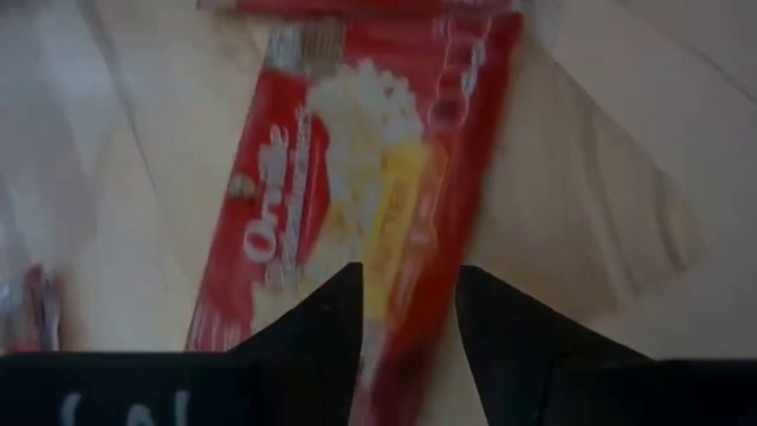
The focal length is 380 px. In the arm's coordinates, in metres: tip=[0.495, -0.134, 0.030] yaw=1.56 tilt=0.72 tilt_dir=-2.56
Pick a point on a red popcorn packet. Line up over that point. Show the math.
Red popcorn packet: pixel (363, 154)
Going straight down, the gripper lands at: (446, 288)
Gap right in the image ≈ -0.028 m
Gap up in the image ≈ 0.052 m
Image right, in the arm's axes = (cos(yaw), sin(yaw)) = (cos(1.56), sin(1.56)) = (0.011, 1.000)
Image up, in the arm's axes = (-sin(yaw), cos(yaw)) = (-1.000, 0.011)
Move = gap right × image right + gap up × image up = -0.028 × (0.011, 1.000) + 0.052 × (-1.000, 0.011) = (-0.052, -0.027) m
Goal = tip + move = (0.495, -0.134) + (-0.052, -0.027) = (0.443, -0.161) m
Length of the move = √((-0.052)² + (-0.027)²) = 0.059 m
Lined up before the move (within 0.02 m)? 0.059 ≥ 0.02, so no
